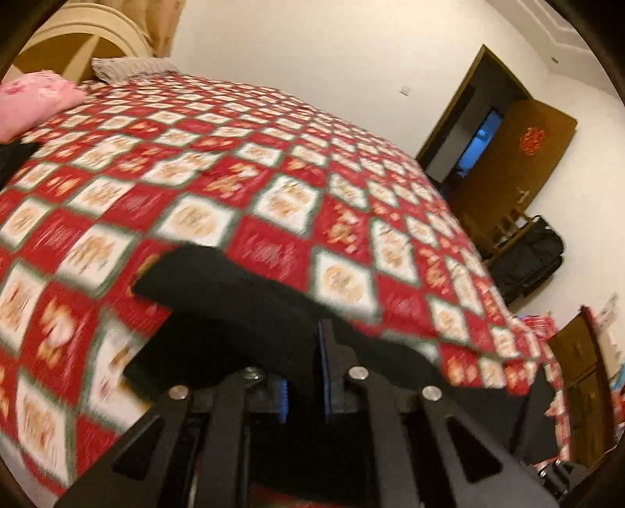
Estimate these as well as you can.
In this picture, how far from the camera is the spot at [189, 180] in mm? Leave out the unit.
314

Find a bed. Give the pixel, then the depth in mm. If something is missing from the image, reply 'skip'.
[273, 164], 423 millimetres

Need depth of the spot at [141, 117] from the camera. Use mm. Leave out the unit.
409

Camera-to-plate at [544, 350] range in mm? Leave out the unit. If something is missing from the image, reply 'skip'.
skip

